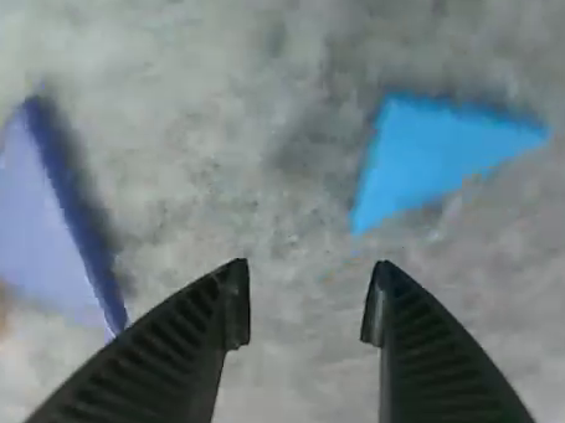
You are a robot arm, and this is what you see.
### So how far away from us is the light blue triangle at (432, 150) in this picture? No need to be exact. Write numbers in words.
Twelve centimetres.

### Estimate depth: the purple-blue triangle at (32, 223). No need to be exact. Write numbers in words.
Thirteen centimetres.

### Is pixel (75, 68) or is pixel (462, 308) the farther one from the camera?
Pixel (462, 308).

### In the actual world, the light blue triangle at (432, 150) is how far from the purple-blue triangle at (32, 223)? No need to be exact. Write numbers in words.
Nine centimetres.

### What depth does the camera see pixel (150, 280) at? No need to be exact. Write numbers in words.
Fifteen centimetres.

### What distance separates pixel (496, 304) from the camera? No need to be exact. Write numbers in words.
Fifteen centimetres.

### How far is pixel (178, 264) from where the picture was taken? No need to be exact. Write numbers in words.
Fifteen centimetres.

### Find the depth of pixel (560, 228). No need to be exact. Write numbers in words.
Fourteen centimetres.

